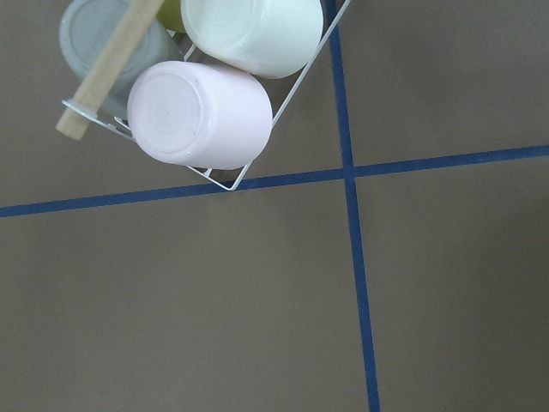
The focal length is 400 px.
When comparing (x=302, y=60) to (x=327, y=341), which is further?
(x=327, y=341)

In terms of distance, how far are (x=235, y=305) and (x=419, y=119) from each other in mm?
246

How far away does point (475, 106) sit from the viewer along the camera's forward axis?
36.6cm

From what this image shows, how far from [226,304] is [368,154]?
195 millimetres

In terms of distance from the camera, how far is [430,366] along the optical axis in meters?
0.368

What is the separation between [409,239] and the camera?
370 millimetres

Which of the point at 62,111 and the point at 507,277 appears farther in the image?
the point at 62,111

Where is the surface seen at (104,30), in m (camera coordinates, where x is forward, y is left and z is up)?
(0.222, 0.095, 0.099)

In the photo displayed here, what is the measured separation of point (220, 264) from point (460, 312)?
0.226 m

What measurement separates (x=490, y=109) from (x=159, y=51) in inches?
11.62

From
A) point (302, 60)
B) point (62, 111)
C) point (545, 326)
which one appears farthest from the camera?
point (62, 111)

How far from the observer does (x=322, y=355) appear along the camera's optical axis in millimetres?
375

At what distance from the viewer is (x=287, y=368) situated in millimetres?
377

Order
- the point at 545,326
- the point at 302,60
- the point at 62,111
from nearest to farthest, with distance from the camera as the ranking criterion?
the point at 302,60
the point at 545,326
the point at 62,111

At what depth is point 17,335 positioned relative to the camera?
396mm

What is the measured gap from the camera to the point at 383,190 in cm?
37.1

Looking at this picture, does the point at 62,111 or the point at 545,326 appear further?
the point at 62,111

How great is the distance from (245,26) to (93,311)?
12.11 inches

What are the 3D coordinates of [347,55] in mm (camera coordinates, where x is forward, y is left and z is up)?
(374, -68, 143)

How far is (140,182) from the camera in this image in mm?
388

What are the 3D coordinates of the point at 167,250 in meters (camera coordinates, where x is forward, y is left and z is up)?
(0.385, 0.104, -0.040)

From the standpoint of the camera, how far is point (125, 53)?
8.43 inches

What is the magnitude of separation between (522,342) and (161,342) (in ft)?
1.104
